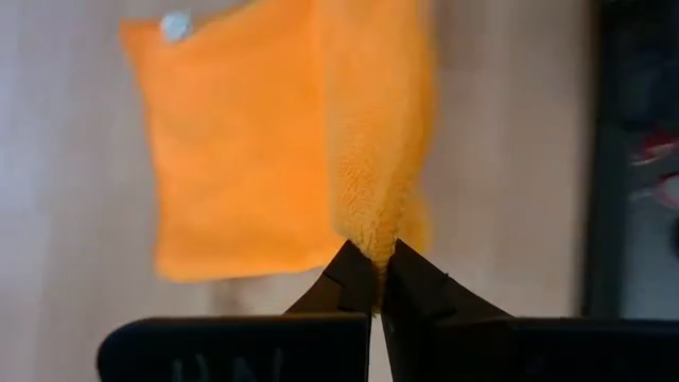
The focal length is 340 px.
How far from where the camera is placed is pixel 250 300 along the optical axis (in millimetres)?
240

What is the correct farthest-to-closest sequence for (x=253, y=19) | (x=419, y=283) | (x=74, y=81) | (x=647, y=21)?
(x=74, y=81), (x=253, y=19), (x=647, y=21), (x=419, y=283)

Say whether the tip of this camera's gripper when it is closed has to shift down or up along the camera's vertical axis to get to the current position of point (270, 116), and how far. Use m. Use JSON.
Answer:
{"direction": "up", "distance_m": 0.074}

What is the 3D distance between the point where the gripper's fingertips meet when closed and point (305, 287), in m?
0.136

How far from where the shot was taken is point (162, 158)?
0.256 m

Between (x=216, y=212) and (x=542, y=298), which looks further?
(x=216, y=212)

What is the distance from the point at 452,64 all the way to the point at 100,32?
27.8 cm

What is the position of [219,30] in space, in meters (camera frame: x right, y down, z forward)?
(-0.090, -0.120, 0.248)

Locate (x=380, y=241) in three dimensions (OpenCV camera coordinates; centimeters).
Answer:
(1.1, 1.3, 9.5)

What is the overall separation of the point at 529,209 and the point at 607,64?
10.0 cm

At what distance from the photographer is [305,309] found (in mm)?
62

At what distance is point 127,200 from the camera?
0.263 m

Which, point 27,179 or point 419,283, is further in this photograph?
point 27,179

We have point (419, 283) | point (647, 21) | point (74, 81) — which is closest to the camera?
point (419, 283)

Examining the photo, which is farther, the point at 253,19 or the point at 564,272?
the point at 253,19

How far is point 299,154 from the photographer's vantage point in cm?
23.4

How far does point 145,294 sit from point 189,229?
0.212ft

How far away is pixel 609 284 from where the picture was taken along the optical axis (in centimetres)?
20.1

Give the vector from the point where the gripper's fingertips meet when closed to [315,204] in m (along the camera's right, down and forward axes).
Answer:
(-0.028, -0.013, 0.120)

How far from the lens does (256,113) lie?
0.789 feet

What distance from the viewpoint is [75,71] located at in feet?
0.914

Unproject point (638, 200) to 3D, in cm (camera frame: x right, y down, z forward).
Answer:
(17.5, 0.3, 20.1)

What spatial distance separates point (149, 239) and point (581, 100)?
0.312 meters

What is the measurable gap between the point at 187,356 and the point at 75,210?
30.6cm

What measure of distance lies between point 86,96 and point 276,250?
205 millimetres

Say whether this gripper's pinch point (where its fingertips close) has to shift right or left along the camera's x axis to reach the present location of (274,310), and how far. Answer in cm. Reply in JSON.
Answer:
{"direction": "left", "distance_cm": 5.7}

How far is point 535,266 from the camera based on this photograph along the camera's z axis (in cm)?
20.9
